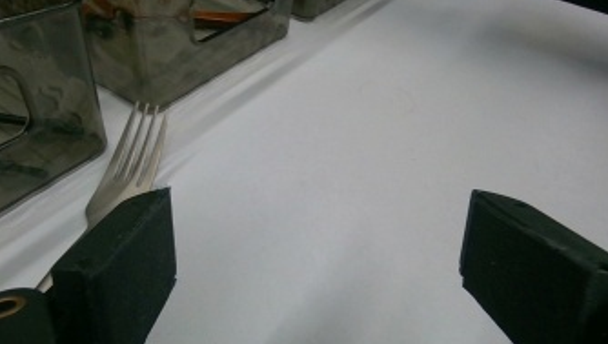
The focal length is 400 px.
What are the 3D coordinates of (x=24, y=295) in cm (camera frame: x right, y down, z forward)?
(-4.5, 2.0, 6.0)

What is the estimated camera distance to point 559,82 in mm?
339

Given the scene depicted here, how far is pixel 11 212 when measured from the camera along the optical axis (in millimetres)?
166

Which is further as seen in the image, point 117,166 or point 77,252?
point 117,166

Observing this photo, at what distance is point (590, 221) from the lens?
22.7 cm

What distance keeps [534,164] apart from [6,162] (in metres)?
0.284

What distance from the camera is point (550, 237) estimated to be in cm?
7.4

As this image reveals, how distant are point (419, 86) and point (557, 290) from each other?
0.247 meters

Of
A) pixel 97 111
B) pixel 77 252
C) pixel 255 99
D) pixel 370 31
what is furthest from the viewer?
pixel 370 31

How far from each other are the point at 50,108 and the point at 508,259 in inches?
6.85

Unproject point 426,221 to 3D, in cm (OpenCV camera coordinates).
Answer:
(6.3, 2.6, 20.6)

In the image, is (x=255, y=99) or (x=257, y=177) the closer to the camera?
(x=257, y=177)

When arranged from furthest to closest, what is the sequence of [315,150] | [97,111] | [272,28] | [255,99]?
[272,28] > [255,99] > [315,150] > [97,111]

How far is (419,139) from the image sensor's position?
0.834ft

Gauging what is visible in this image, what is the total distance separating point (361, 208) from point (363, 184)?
0.017m

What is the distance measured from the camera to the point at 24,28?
13.8 centimetres

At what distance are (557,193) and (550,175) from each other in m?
0.015

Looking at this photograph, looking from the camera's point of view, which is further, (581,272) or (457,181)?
(457,181)

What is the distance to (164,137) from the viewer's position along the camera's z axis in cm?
20.6

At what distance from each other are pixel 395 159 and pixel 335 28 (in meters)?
0.160

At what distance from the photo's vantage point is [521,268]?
0.079 meters

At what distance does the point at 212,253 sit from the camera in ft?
0.557

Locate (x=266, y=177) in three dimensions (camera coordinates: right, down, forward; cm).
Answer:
(-2.0, 0.3, 20.8)
